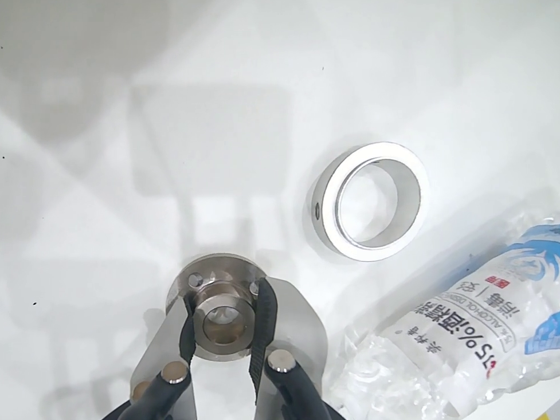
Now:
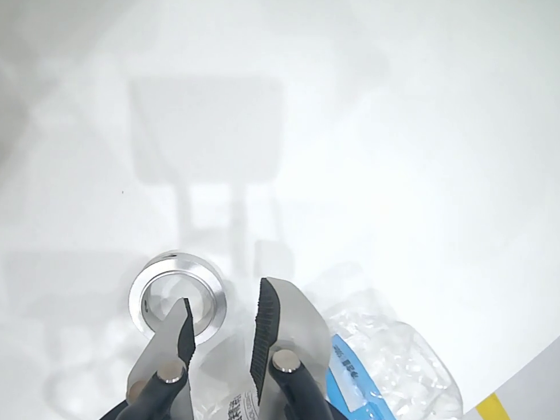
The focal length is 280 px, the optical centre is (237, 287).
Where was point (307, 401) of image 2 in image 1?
on the gripper
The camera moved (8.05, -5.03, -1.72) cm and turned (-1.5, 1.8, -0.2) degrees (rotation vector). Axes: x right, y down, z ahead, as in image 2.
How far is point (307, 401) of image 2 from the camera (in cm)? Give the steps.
Match in image 1: it moves with the camera, so can't triangulate
Depth by eye: about 7.3 cm
